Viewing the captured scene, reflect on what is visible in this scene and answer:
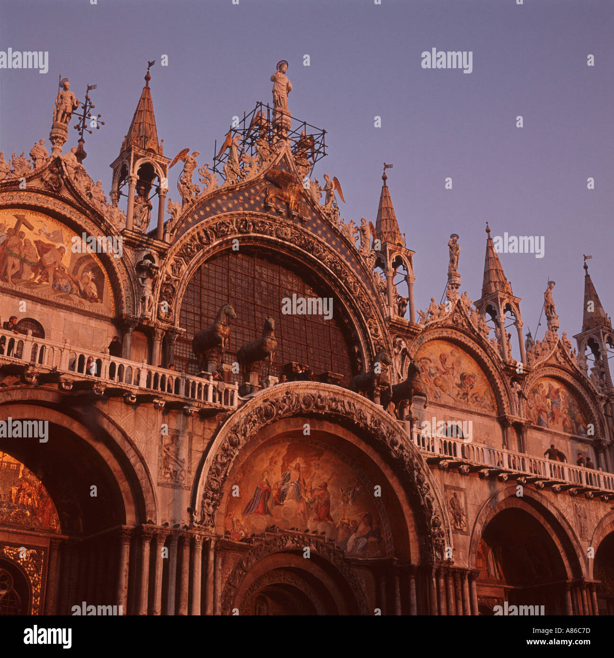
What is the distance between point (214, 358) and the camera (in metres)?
23.7

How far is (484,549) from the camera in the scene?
2964 cm

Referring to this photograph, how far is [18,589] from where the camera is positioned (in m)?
20.3

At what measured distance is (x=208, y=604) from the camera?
20250 millimetres

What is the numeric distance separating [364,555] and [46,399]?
10811 millimetres

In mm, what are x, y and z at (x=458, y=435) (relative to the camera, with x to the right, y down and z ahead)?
(5583, 3922, 31500)

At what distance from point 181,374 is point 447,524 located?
9.58 meters

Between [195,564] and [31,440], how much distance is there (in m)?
4.92

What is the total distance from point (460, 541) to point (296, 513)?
5441mm

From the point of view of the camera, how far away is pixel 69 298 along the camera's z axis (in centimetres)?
2366

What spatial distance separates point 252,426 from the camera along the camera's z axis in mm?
22672

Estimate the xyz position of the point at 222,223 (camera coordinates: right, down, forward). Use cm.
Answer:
(-270, -338, 2736)

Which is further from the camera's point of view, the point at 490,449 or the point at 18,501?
the point at 490,449

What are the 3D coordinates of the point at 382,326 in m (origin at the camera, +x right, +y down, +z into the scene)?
(2.70, -0.09, 30.52)

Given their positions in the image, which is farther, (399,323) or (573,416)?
(573,416)

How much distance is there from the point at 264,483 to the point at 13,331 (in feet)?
26.7

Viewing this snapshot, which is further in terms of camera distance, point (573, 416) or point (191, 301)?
point (573, 416)

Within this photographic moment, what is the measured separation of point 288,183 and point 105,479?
13.2 meters

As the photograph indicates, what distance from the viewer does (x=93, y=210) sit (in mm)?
24531

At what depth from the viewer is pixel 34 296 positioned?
2302 cm

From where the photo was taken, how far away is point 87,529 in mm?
21203
